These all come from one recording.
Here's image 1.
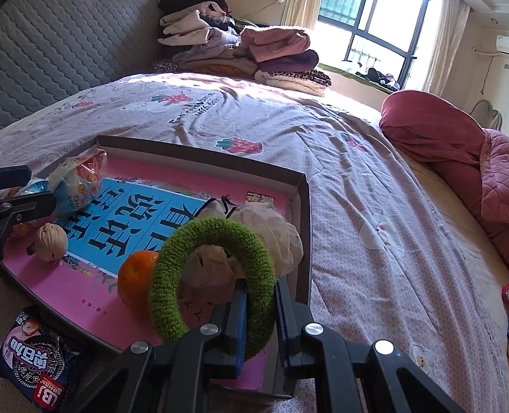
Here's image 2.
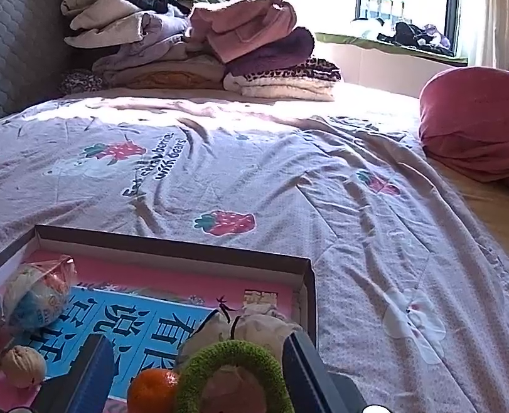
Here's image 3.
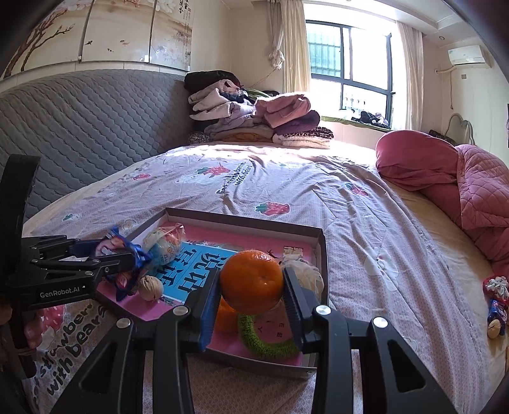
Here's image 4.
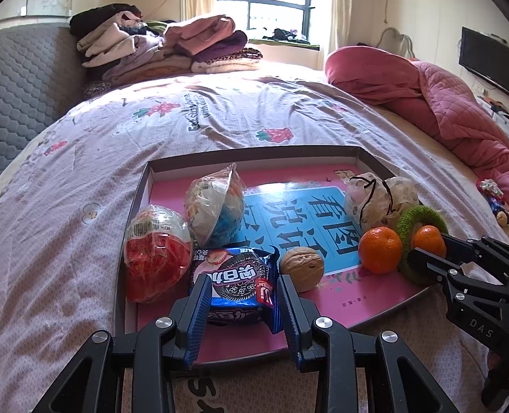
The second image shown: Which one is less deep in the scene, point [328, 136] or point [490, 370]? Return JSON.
{"answer": "point [490, 370]"}
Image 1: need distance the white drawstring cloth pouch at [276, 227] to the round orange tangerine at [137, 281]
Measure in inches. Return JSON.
{"answer_in": 3.5}
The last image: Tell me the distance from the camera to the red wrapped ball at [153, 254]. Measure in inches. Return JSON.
{"answer_in": 4.9}
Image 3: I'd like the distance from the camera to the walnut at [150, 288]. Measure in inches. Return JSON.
{"answer_in": 7.6}
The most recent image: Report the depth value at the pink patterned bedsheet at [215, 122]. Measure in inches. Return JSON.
{"answer_in": 15.4}
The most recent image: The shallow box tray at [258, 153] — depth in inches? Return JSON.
{"answer_in": 10.9}
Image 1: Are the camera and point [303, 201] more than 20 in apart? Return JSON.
{"answer": false}
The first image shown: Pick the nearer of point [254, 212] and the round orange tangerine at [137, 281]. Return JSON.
{"answer": "round orange tangerine at [137, 281]"}
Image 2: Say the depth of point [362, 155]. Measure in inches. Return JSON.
{"answer_in": 28.2}
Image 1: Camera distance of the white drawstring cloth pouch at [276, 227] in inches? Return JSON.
{"answer_in": 5.4}
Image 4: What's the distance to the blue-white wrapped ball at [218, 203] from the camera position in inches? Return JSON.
{"answer_in": 6.2}
